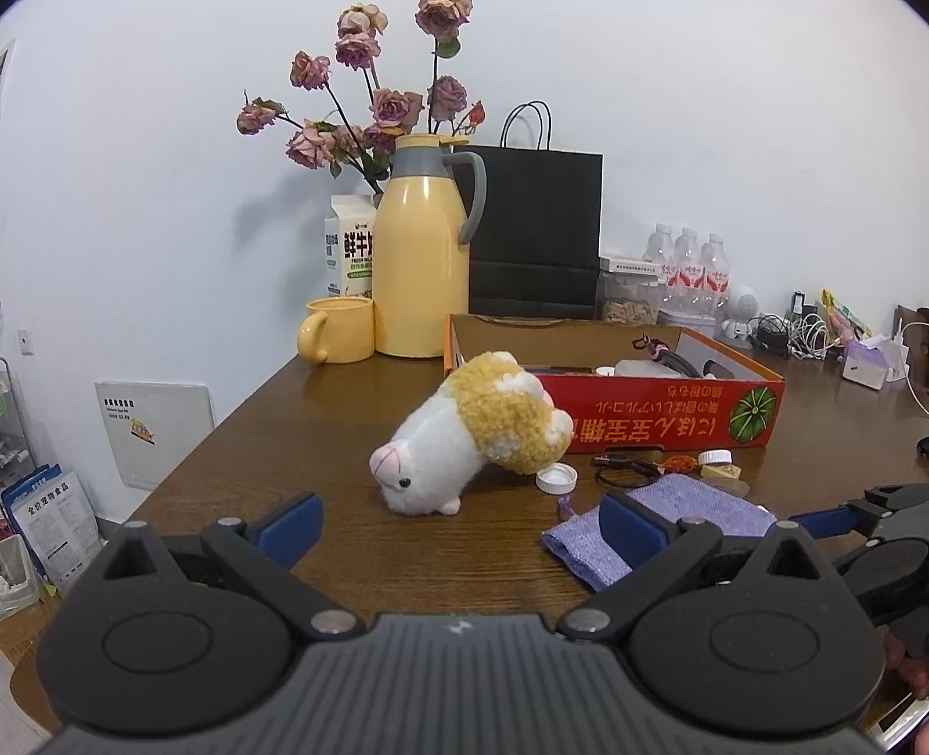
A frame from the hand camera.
If an ultrasonic sensor beside the lens pinged both, which echo would return first: the white-and-tan plush toy or the yellow jug?
Answer: the white-and-tan plush toy
Pulled directly away from the camera, would the yellow jug lead the way ahead of the white-and-tan plush toy?
Answer: yes
